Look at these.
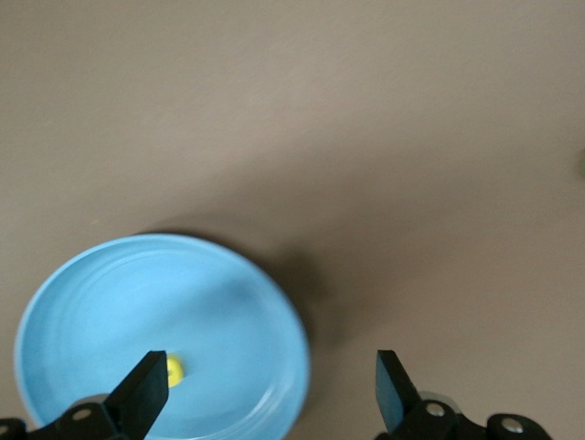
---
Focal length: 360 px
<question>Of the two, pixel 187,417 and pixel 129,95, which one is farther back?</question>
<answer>pixel 187,417</answer>
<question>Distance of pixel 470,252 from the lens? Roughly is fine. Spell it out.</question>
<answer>twenty-six centimetres</answer>
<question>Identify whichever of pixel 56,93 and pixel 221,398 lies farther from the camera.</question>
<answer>pixel 221,398</answer>
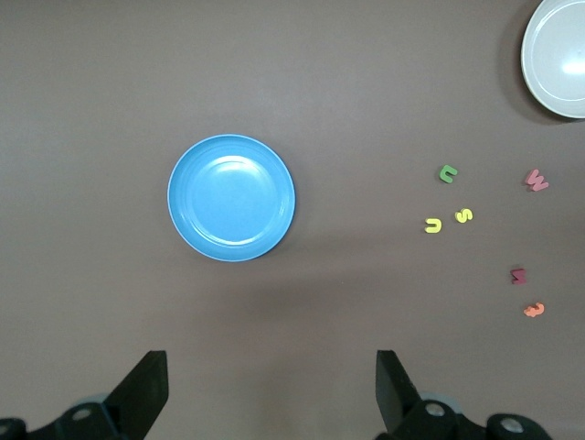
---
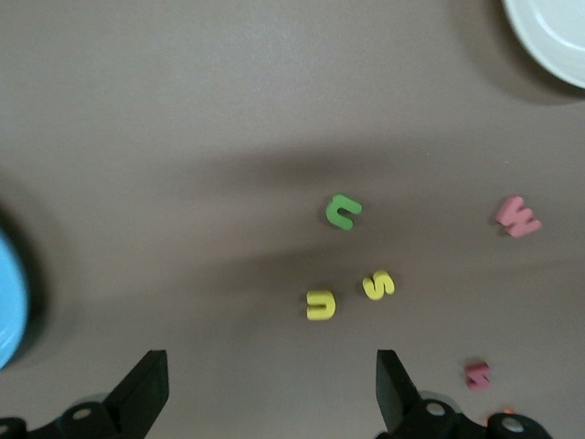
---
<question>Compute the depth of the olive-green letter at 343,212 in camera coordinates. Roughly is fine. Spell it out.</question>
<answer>twenty-eight centimetres</answer>
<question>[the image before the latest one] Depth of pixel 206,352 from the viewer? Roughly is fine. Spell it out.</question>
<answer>sixty-two centimetres</answer>
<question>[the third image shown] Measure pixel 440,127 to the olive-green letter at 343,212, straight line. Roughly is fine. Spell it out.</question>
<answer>ten centimetres</answer>
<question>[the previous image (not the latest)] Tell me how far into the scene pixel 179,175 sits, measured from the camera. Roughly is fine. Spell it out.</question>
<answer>fifty-five centimetres</answer>
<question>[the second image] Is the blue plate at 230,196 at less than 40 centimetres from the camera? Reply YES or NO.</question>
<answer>NO</answer>
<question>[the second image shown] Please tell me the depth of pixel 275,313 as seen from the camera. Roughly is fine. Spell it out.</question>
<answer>sixty centimetres</answer>
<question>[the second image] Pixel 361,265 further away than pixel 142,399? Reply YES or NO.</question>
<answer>YES</answer>
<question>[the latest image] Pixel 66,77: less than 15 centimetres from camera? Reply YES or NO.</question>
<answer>NO</answer>
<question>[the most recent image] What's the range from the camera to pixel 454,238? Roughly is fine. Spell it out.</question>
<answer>thirty centimetres</answer>
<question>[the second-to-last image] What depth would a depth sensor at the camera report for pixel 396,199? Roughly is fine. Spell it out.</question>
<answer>fifty-seven centimetres</answer>
